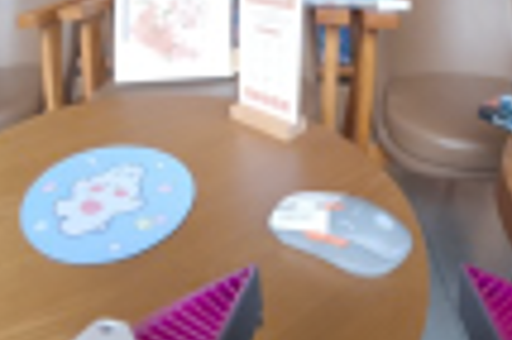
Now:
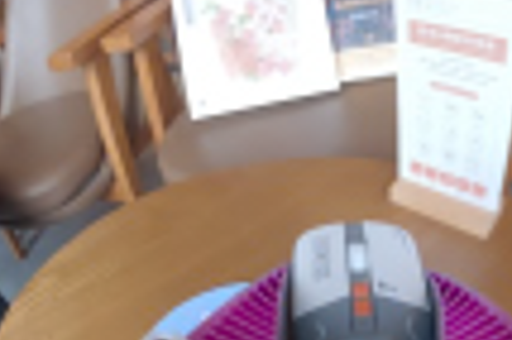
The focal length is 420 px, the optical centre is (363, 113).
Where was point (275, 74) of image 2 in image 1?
[184, 58]
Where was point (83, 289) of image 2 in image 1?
[14, 148]
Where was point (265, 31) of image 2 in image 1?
[182, 24]
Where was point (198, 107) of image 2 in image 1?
[121, 74]
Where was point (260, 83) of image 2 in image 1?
[172, 64]
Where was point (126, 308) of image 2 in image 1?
[40, 157]
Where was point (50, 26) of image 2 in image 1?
[16, 4]
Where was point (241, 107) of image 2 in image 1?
[153, 80]
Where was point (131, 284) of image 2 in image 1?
[47, 146]
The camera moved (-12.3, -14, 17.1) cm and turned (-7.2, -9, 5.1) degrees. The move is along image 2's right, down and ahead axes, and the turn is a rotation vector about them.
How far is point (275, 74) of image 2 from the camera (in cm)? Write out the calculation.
Match in image 1: (184, 58)
Lens distortion: too large to triangulate
Depth by eye ≈ 77.3 cm
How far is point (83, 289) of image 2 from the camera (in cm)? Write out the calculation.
Match in image 1: (14, 148)
Lens distortion: too large to triangulate
Depth by eye ≈ 30.7 cm
